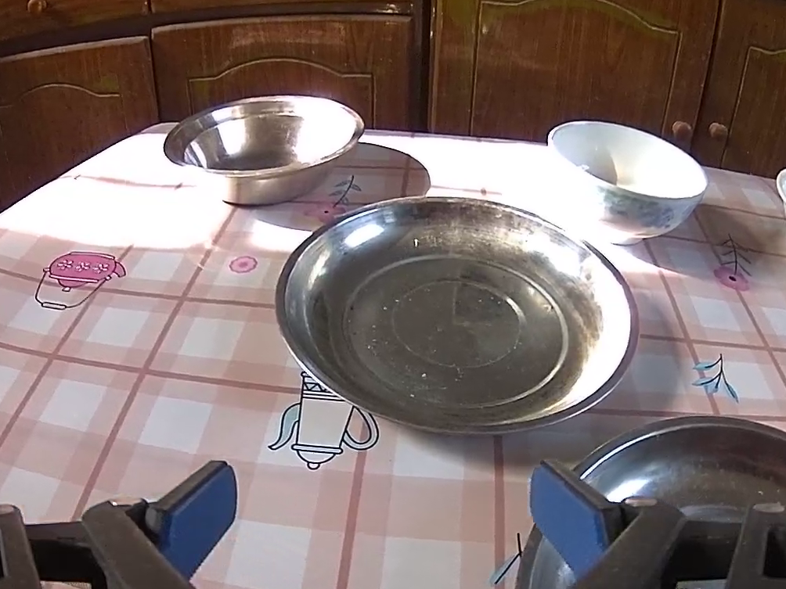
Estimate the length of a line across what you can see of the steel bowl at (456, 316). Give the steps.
True size ≈ 20.8 cm
Edges: (276, 300), (637, 330)
Size in pixels = √((637 − 276)² + (330 − 300)²) = 362 px
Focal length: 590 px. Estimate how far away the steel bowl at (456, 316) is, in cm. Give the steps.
Depth = focal length × true size ÷ size in pixels = 590 × 20.8 ÷ 362 = 33.9 cm
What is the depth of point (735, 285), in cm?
40.4
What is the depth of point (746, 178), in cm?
54.6
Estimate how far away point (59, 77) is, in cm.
73.3
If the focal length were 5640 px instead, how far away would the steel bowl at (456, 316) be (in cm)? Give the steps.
Depth = focal length × true size ÷ size in pixels = 5640 × 20.8 ÷ 362 = 324.1 cm
